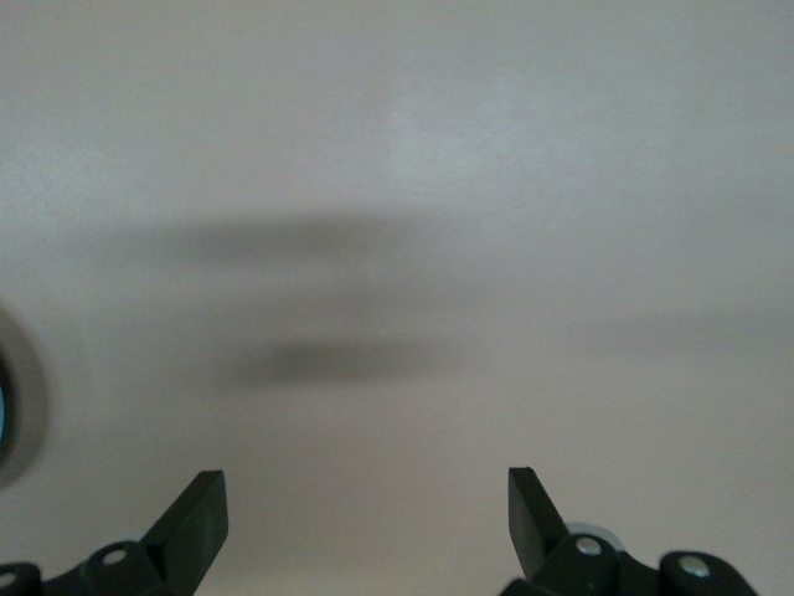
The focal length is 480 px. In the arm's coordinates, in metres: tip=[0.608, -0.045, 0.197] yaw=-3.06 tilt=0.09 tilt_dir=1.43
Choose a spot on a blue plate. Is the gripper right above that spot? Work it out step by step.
Blue plate: pixel (0, 412)
Spot straight below the gripper: (388, 325)
Gap right in the image ≈ -0.298 m
Gap up in the image ≈ -0.062 m
Image right, in the arm's axes = (cos(yaw), sin(yaw)) = (cos(-3.06), sin(-3.06)) = (-0.997, -0.082)
Image up, in the arm's axes = (-sin(yaw), cos(yaw)) = (0.082, -0.997)
Move = gap right × image right + gap up × image up = -0.298 × (-0.997, -0.082) + (-0.062) × (0.082, -0.997) = (0.292, 0.086) m
New position = tip + move = (0.608, -0.045) + (0.292, 0.086) = (0.900, 0.041) m
Length of the move = √(0.292² + 0.086²) = 0.304 m
Lined up (within 0.02 m)? 0.304 ≥ 0.02, so no
